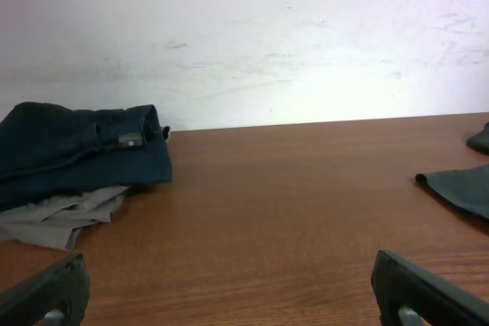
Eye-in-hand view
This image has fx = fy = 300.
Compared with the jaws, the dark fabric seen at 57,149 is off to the left.
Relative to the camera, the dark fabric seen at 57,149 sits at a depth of 0.37 m.
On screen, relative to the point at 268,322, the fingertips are higher.
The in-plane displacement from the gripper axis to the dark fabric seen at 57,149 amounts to 0.22 m left and 0.07 m down.
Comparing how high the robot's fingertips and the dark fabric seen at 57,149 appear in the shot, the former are lower.
